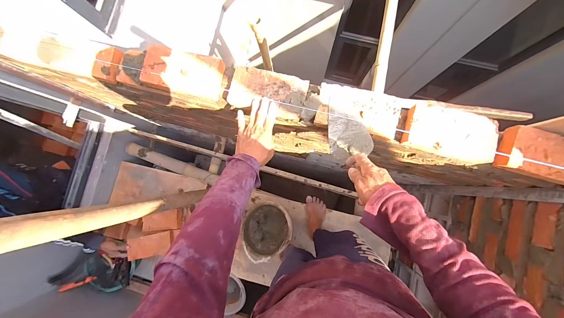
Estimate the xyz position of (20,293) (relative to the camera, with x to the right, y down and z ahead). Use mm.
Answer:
(-1086, 559, 997)

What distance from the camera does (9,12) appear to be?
954 mm

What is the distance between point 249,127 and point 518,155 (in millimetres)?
602

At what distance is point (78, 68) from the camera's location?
30.56 inches

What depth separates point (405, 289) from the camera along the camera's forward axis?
1.494ft

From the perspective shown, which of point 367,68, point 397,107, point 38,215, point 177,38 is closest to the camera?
point 38,215

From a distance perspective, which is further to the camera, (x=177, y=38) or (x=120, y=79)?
(x=177, y=38)

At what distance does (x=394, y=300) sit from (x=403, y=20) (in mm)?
2040

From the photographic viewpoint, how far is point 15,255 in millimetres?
903

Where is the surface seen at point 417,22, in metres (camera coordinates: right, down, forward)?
(0.980, -0.983, 1.732)

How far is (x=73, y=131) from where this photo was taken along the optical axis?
6.104 feet

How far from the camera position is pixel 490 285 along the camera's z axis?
0.958 feet

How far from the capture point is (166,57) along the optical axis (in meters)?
0.596

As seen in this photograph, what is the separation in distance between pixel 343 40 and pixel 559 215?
88.22 inches

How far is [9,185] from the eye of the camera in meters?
1.005

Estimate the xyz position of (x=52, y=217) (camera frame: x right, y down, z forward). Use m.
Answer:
(-0.414, 0.105, 0.432)

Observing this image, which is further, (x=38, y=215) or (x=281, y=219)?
(x=281, y=219)

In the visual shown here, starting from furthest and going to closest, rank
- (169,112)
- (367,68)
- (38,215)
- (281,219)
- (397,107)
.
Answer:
(367,68) → (281,219) → (169,112) → (397,107) → (38,215)

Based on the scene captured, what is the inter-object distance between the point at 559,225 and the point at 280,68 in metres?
2.177

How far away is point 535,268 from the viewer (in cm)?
62.1

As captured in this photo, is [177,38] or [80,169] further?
[177,38]

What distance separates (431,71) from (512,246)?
181.1 centimetres

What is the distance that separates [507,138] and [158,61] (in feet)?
2.836
